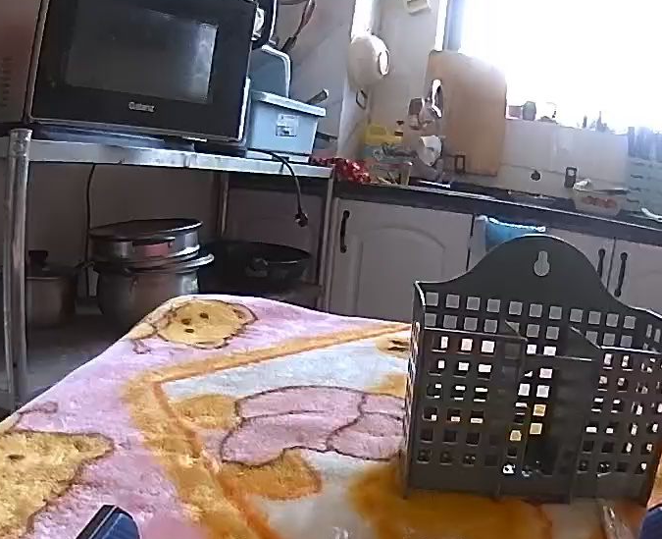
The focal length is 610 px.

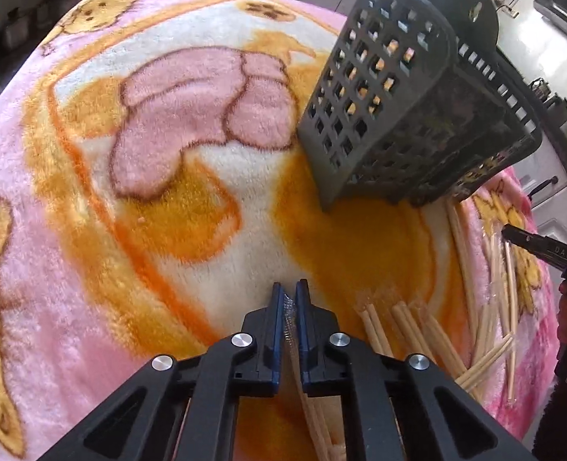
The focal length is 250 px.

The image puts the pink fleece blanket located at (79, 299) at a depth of 9 cm.
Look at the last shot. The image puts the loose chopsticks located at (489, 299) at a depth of 17 cm.
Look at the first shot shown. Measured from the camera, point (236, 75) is 102 cm away.
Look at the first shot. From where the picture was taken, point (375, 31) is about 222 cm away.
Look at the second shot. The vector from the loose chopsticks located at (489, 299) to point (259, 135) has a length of 24 cm.
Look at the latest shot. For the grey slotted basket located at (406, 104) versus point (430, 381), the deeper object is the grey slotted basket located at (406, 104).
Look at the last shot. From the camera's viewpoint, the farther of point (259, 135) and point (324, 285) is point (259, 135).
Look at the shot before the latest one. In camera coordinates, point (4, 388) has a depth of 77 cm.
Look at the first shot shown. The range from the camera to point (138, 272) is 109 cm.
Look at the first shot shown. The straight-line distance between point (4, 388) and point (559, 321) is 74 cm.
